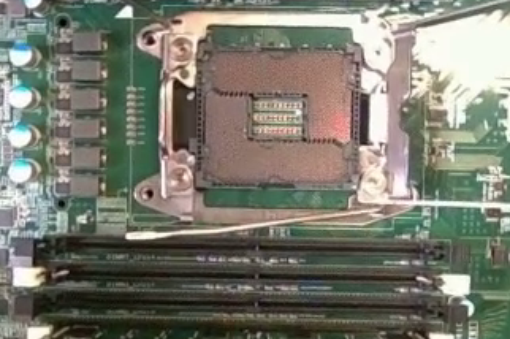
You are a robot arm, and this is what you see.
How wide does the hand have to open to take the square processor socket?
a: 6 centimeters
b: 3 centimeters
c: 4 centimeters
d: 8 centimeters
a
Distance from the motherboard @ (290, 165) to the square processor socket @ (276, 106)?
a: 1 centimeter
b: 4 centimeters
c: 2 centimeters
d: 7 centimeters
c
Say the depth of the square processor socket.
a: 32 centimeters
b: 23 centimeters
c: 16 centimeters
b
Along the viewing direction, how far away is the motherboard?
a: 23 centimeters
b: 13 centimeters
a
